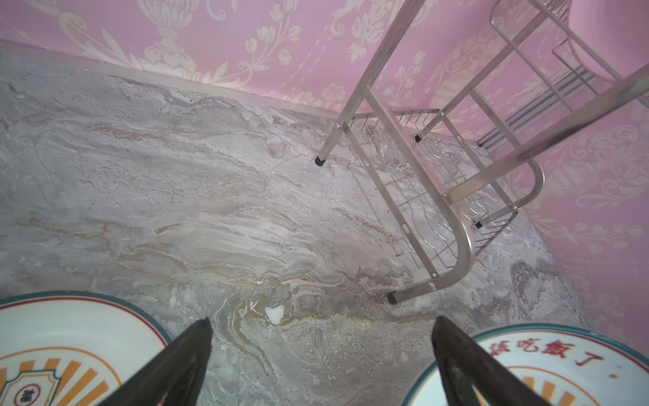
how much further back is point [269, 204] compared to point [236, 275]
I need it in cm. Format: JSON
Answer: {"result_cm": 5.9}
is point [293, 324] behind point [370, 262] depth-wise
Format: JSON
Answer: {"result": false}
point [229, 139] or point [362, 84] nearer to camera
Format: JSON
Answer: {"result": "point [362, 84]"}
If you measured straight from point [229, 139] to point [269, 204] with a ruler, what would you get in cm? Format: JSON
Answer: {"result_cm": 11.2}
